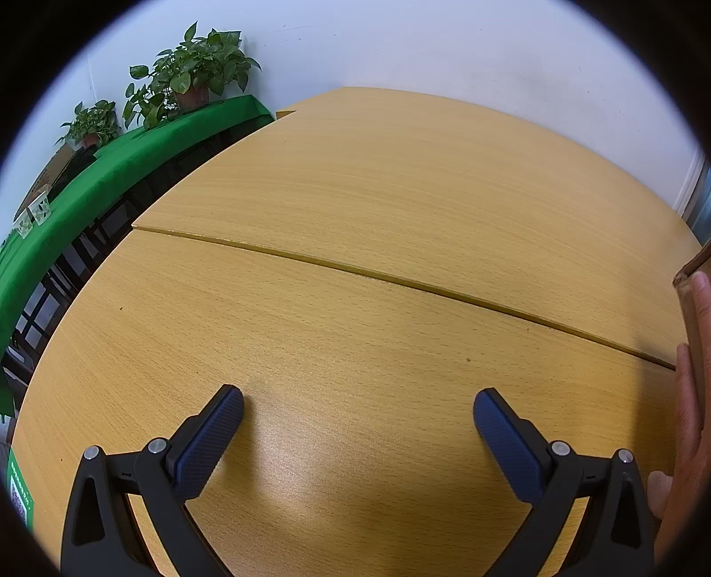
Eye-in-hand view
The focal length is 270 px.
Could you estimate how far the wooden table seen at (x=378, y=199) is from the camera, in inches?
7.0 in
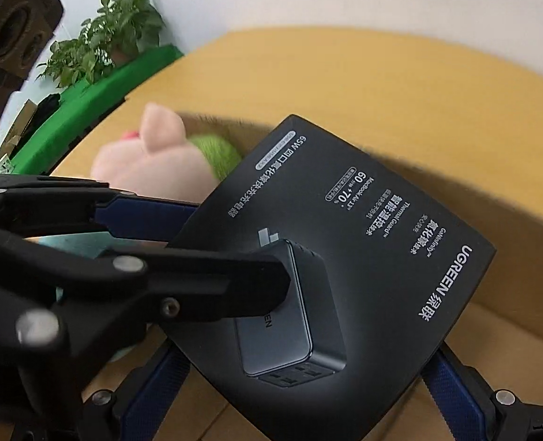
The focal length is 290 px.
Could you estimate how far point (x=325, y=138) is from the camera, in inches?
5.2 in
